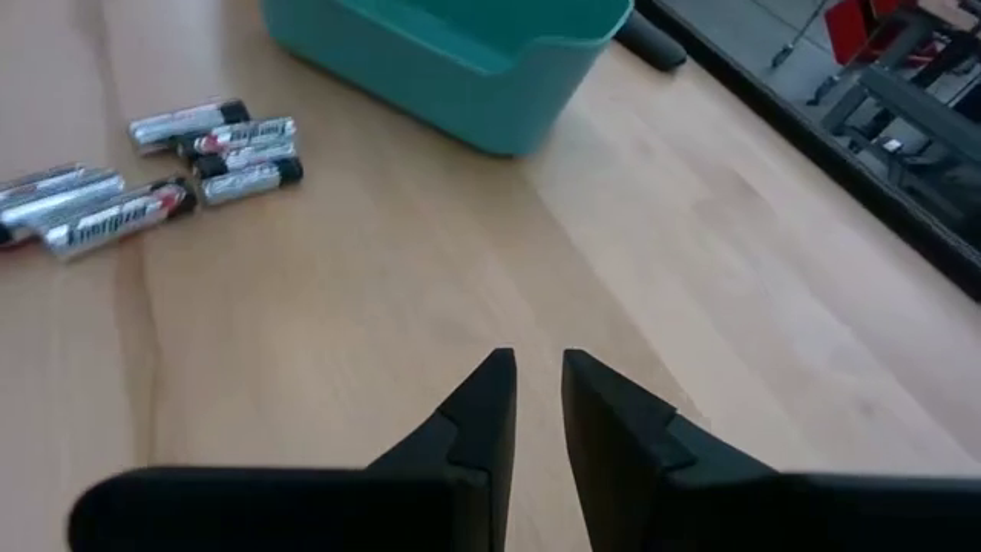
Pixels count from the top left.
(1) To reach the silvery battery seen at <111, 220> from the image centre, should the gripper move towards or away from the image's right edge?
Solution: Away from.
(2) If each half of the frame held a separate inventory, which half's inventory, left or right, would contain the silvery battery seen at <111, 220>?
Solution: Left.
